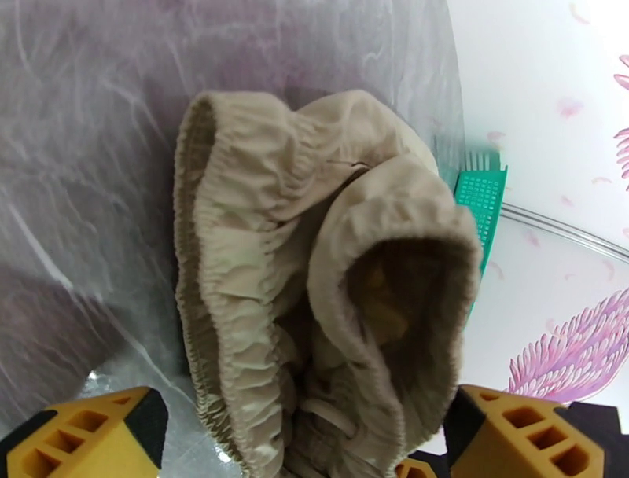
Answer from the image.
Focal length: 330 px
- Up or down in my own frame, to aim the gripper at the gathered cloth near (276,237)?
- You'd move up.
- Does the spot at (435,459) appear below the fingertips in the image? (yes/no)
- Yes.
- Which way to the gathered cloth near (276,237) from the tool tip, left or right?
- Pretty sure it's left.
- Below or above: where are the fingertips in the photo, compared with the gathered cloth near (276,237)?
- In the photo, the fingertips are below the gathered cloth near (276,237).
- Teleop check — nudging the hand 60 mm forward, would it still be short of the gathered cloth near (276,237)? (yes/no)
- No.
